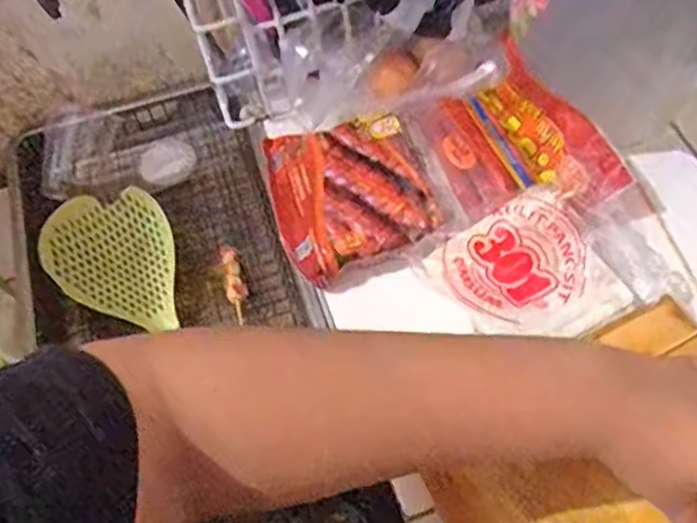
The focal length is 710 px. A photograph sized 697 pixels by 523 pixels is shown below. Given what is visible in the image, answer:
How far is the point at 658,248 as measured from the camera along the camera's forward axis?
0.487 m

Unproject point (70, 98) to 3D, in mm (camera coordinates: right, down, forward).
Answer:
(-322, -189, 832)

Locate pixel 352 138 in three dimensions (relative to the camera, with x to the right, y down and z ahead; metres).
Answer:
(0.003, -0.093, 0.533)

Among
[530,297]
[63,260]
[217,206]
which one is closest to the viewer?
[530,297]

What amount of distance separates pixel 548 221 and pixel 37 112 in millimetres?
641

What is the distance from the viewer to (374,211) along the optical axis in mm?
496

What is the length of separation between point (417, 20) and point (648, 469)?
0.330 meters

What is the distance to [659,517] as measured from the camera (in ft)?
1.217

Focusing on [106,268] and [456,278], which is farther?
[106,268]

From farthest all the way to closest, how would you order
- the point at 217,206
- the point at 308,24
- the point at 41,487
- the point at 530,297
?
the point at 217,206
the point at 308,24
the point at 530,297
the point at 41,487

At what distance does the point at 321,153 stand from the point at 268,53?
9.1 cm

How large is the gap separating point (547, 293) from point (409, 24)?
21.2 centimetres

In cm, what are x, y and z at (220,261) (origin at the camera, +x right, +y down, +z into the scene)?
(-13.6, 0.0, 76.0)

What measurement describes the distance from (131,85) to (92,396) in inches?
26.72

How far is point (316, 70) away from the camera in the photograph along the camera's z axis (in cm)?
55.5

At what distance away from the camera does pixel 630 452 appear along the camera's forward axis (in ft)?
1.029

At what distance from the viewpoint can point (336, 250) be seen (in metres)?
0.490

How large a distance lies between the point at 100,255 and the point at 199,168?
16.4cm

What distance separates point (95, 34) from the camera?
0.792 m

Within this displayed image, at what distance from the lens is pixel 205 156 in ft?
2.833

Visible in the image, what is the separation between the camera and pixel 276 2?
0.514m

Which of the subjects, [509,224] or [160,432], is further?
[509,224]

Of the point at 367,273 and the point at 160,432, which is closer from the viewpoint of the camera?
the point at 160,432
